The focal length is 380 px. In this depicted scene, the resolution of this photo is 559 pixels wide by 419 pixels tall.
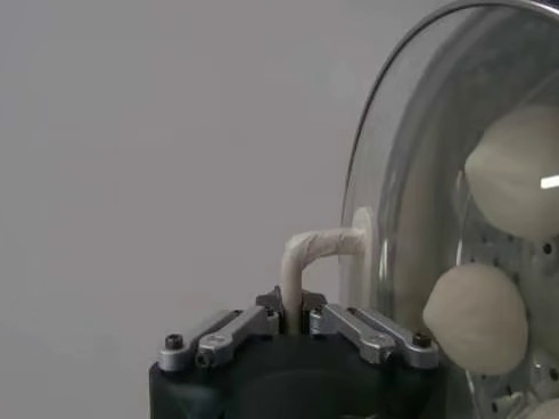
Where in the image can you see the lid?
[385, 218]

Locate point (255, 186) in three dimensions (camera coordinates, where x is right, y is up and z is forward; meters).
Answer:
(-0.035, 0.034, 0.541)

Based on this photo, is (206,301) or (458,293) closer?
(458,293)

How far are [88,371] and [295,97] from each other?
0.473 meters

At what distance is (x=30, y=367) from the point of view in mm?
454

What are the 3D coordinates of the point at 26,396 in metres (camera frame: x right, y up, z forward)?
(-0.313, -0.232, 0.448)

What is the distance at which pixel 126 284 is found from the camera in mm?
492

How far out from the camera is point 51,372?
1.501 ft

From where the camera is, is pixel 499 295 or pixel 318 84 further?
pixel 318 84

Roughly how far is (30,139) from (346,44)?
0.486 meters

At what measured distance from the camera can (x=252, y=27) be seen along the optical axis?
581 millimetres

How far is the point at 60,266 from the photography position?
482 mm

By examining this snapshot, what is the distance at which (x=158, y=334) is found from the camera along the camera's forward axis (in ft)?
1.604

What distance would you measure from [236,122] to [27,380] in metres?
0.435

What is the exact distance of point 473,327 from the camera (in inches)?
8.95

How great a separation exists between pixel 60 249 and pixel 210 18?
0.404 meters

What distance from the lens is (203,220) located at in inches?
20.60

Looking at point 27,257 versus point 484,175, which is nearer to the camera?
point 484,175
